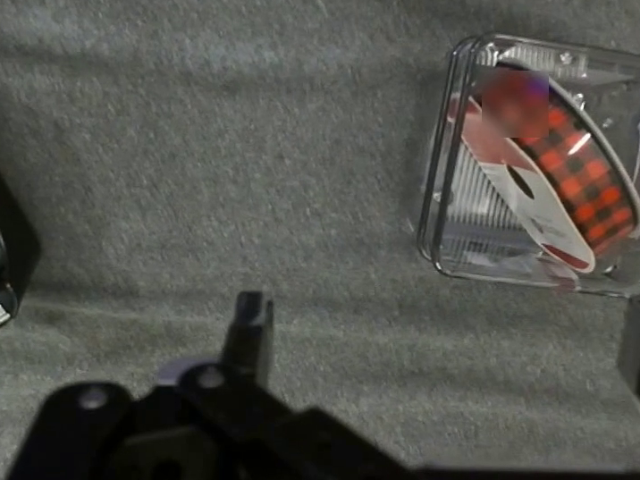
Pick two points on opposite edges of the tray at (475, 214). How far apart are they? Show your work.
Real span ≈ 10.7 cm
Edges: (534, 286), (574, 45)
Span in the image = √((574 − 534)² + (286 − 45)²) = 244 px
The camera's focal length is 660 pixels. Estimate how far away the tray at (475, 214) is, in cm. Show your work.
Distance = focal length × real span / span in the image = 660 × 10.7 / 244 = 28.9 cm
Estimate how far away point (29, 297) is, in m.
0.362
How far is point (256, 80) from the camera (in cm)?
34.8
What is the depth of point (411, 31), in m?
0.352
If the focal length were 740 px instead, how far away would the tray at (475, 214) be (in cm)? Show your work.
Distance = focal length × real span / span in the image = 740 × 10.7 / 244 = 32.5 cm
